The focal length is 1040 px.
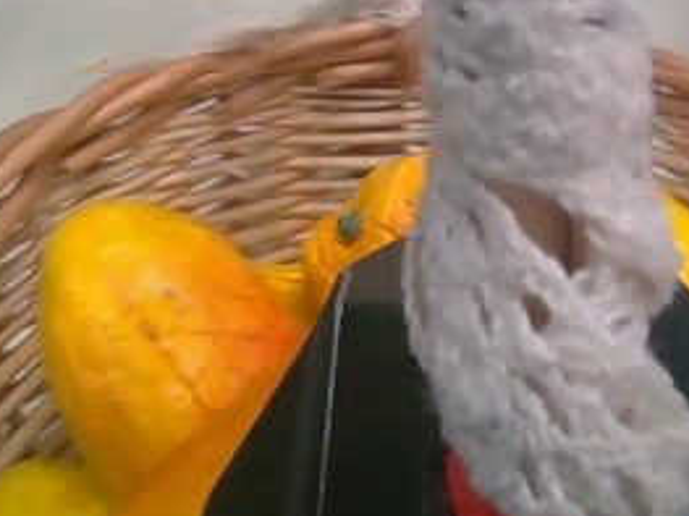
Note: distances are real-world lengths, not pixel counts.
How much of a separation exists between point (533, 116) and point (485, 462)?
0.020 meters

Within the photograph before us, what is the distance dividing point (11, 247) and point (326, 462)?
16.7 centimetres

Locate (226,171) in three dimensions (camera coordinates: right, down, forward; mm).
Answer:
(-27, -21, 247)

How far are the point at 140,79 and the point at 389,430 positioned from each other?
18.0 cm

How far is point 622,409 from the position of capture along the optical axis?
56 mm

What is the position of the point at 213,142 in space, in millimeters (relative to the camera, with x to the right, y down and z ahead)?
(-30, -27, 245)

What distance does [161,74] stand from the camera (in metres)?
0.233

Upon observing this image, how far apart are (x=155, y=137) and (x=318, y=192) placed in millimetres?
42

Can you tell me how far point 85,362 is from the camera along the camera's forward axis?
7.37 inches

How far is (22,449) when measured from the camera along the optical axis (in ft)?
0.714

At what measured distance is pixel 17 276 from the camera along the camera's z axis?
21.7 cm

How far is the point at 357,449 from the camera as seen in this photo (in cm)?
6.3

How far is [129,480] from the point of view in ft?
0.608

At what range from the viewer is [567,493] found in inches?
2.25

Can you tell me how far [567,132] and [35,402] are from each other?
0.605 feet

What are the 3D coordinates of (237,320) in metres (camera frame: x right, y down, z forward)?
(-0.019, 0.011, 0.191)

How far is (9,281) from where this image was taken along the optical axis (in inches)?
8.48
